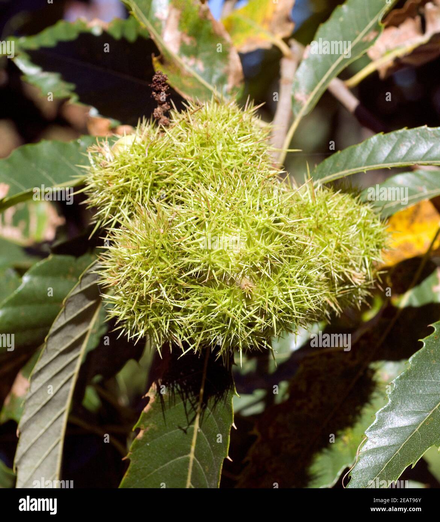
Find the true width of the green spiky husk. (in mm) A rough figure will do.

The span of the green spiky husk from edge to edge is 101 mm.

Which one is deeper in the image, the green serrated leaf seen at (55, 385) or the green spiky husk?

Depth comparison of the green spiky husk and the green serrated leaf seen at (55, 385): the farther is the green serrated leaf.

